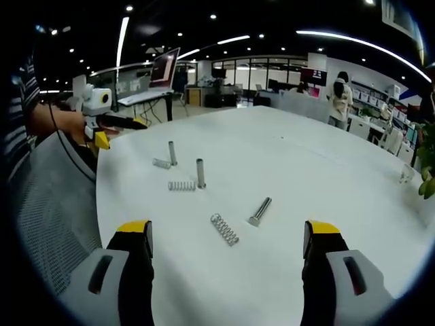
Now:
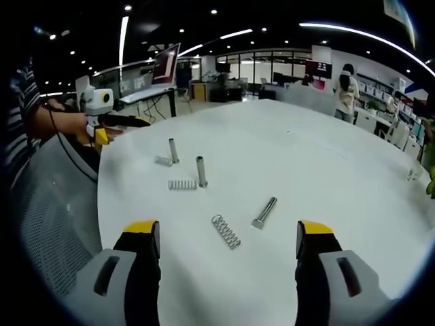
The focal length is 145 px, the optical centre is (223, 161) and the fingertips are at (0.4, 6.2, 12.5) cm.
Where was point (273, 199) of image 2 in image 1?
[267, 199]
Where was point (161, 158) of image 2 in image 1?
[159, 160]
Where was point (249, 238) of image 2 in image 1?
[246, 235]
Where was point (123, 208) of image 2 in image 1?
[121, 209]
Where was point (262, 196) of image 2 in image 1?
[257, 197]
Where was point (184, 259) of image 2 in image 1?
[184, 256]
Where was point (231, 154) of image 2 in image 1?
[228, 158]
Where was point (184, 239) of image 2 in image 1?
[184, 237]
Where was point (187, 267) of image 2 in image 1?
[184, 265]
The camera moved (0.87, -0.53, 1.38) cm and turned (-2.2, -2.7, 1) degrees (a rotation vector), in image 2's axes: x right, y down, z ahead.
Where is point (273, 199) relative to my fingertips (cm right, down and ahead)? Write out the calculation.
Match in image 1: (267, 199)
Lens distortion: small
Corrected for the turn = (267, 199) rotated by (2.2, 2.7, -1) degrees = (275, 193)
Disparity in y = 193 − 199 = -6 px, too small to triangulate
Estimated depth ≈ 21.1 cm
Right of the camera ≈ 7.8 cm
Down from the camera ≈ 6.0 cm
From the fingertips = (right, down, depth) − fingertips = (7.8, 6.0, 21.1) − (0.4, 6.2, 12.5) = (7.4, -0.2, 8.6) cm
Is that point where the fingertips would close? no
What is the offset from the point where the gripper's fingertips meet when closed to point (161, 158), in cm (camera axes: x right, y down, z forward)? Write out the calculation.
Match in image 1: (159, 160)
Lens distortion: small
Corrected for the turn = (159, 160) rotated by (2.2, 2.7, -1) degrees = (167, 156)
Disparity in x = 167 − 161 = 6 px, too small to triangulate
Estimated depth ≈ 32.1 cm
Right of the camera ≈ -14.8 cm
Down from the camera ≈ -0.6 cm
From the fingertips = (right, down, depth) − fingertips = (-14.8, -0.6, 32.1) − (0.4, 6.2, 12.5) = (-15.2, -6.8, 19.6) cm
Is that point where the fingertips would close? no
